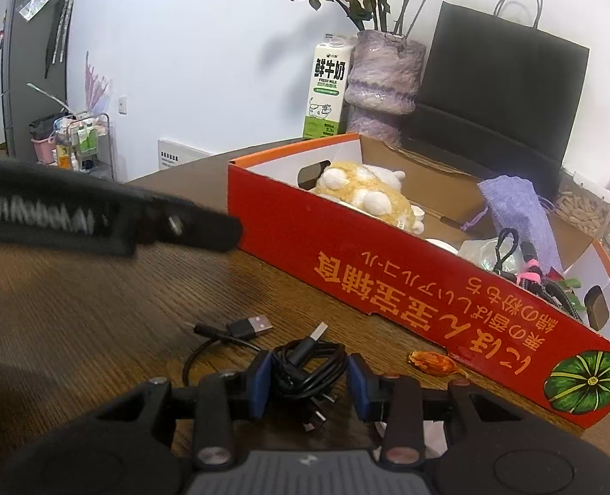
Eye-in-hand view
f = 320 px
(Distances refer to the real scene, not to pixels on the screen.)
Prompt: How far is the spot at pixel x=162, y=154 away from the spot at pixel x=58, y=409?
Response: I'd say 48.4 in.

Prompt: Could you estimate how far the spot at pixel x=58, y=409 is from the camera?
Response: Approximately 4.7 in.

Prompt: The spot at pixel x=344, y=266 — depth?
Response: The spot at pixel x=344, y=266 sits about 8.0 in away.

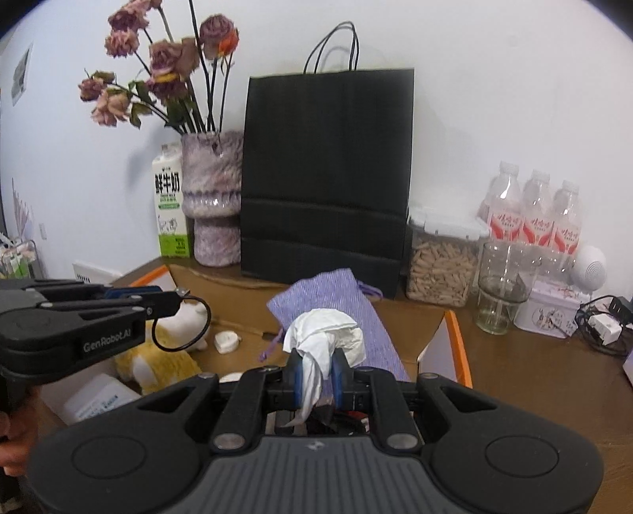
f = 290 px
Prompt: How far is the spot at pixel x=306, y=272 away from the spot at pixel x=266, y=103?
Response: I'd say 10.5 in.

Prompt: Could you estimate how far the spot at pixel x=379, y=64 is from the camera?
Response: Approximately 15.0 in.

Prompt: The spot at pixel x=266, y=103 — depth?
Response: The spot at pixel x=266, y=103 sits about 14.6 in away.

